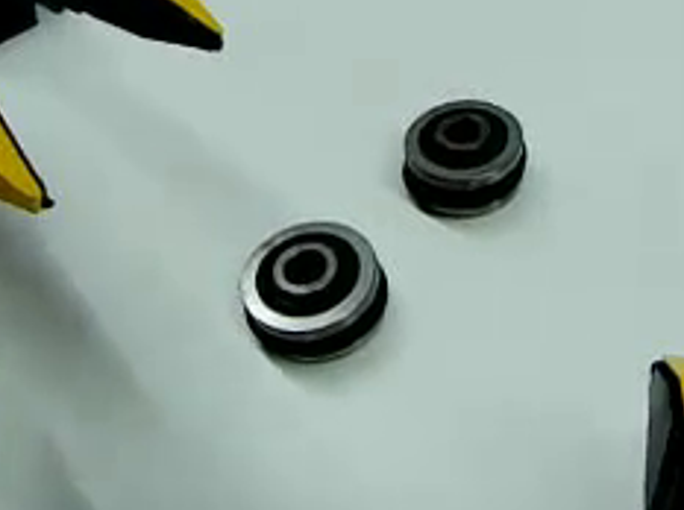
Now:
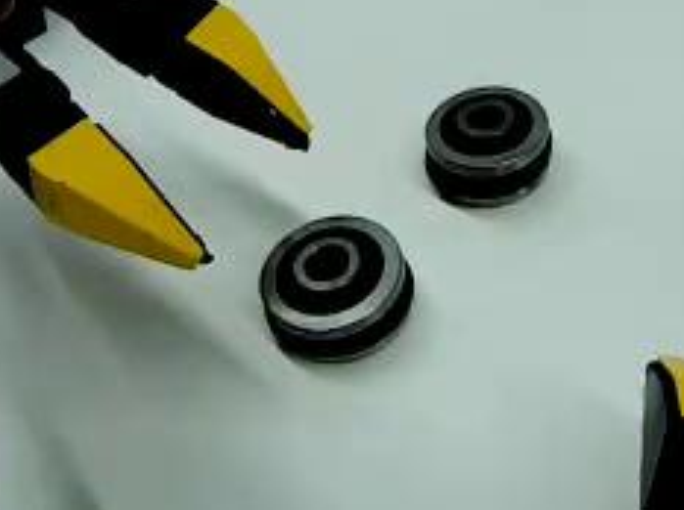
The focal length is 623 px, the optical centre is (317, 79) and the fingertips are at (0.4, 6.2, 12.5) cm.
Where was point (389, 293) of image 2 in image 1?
[365, 297]
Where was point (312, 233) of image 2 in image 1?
[291, 237]
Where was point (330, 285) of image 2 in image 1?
[307, 289]
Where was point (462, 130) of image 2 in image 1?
[440, 142]
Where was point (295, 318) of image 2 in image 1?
[273, 319]
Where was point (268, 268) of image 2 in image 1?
[248, 270]
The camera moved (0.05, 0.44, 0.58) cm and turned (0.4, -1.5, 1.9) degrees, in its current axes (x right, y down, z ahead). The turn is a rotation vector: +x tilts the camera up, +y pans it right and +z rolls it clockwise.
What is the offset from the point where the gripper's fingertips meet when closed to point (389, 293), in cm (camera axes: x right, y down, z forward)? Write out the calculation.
In image 1: (365, 297)
Lens distortion: small
With the camera's turn undone = (365, 297) rotated by (-0.4, 1.5, -1.9) degrees = (389, 300)
Disparity in y = 300 - 293 = 7 px, too small to triangulate
Depth by eye ≈ 15.5 cm
Right of the camera ≈ 1.9 cm
Down from the camera ≈ 5.6 cm
From the fingertips = (right, down, depth) - fingertips = (1.9, 5.6, 15.5) - (0.4, 6.2, 12.5) = (1.5, -0.6, 3.0) cm
Between the fingers? no
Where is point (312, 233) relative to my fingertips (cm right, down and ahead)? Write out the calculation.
In image 1: (291, 237)
Lens distortion: small
With the camera's turn undone = (291, 237) rotated by (-0.4, 1.5, -1.9) degrees = (313, 242)
Disparity in y = 242 - 233 = 9 px, too small to triangulate
Depth by eye ≈ 17.8 cm
Right of the camera = (x - centre x) * depth / focal length = (312 - 317) * 17.8 / 623 = -0.1 cm
Down from the camera = (y - centre y) * depth / focal length = (233 - 79) * 17.8 / 623 = 4.4 cm
From the fingertips = (right, down, depth) - fingertips = (-0.1, 4.4, 17.8) - (0.4, 6.2, 12.5) = (-0.5, -1.8, 5.3) cm
Between the fingers? no
